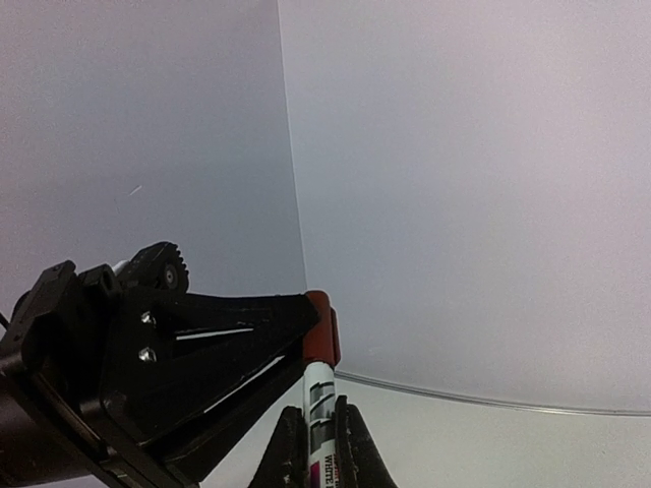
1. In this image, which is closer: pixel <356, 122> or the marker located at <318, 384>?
The marker located at <318, 384>
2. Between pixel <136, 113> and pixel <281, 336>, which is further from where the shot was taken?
Pixel <136, 113>
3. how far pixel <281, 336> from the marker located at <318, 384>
Approximately 26 mm
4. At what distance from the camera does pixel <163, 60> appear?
Approximately 491 mm
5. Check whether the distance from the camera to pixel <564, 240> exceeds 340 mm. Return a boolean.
True
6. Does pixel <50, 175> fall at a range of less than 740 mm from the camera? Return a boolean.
True
